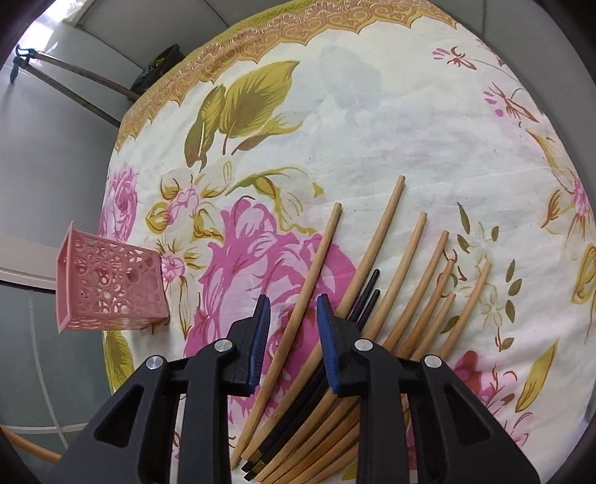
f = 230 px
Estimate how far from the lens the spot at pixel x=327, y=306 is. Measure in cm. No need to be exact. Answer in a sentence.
The spot at pixel x=327, y=306 appears at a camera distance of 11 centimetres.
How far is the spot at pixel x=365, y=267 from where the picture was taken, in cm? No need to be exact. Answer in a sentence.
The camera is separated from the spot at pixel x=365, y=267 by 12 centimetres.
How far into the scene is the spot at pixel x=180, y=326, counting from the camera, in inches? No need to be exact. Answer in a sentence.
In this image, the depth of the spot at pixel x=180, y=326 is roughly 7 inches.
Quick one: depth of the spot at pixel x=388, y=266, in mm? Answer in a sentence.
The camera sees the spot at pixel x=388, y=266 at a depth of 123 millimetres.
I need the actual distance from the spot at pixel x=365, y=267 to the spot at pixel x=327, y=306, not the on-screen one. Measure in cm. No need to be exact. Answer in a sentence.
The spot at pixel x=327, y=306 lies at a distance from the spot at pixel x=365, y=267 of about 4 centimetres.
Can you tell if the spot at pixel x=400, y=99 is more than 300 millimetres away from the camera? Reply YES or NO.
NO
